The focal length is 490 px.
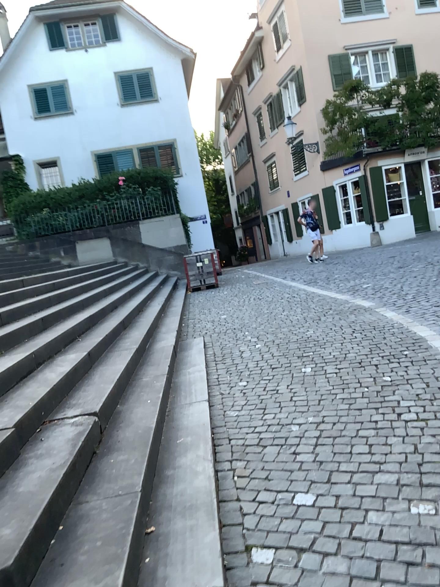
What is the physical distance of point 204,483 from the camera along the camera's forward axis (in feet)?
8.20

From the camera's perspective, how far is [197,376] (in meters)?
4.44

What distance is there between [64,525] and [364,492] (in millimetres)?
1341

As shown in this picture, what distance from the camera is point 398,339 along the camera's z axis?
189 inches

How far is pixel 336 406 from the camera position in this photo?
338 cm

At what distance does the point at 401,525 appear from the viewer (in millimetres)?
2010

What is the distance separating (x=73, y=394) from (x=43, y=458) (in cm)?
106

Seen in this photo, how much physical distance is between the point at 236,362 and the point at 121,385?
1334 millimetres

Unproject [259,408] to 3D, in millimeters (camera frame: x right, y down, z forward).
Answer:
(294, 888, 3574)

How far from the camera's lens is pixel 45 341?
4.28m

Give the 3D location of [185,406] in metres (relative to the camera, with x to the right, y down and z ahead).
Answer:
(-0.25, 0.89, 3.66)

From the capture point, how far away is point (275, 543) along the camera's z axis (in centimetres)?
202

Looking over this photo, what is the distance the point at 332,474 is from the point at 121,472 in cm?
106

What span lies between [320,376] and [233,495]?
5.97ft

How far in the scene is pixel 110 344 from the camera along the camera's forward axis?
4.94m

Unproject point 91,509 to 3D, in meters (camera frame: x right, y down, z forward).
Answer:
(-0.54, 0.95, 2.08)

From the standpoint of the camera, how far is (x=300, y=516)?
2.18 meters

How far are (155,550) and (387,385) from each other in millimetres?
2236
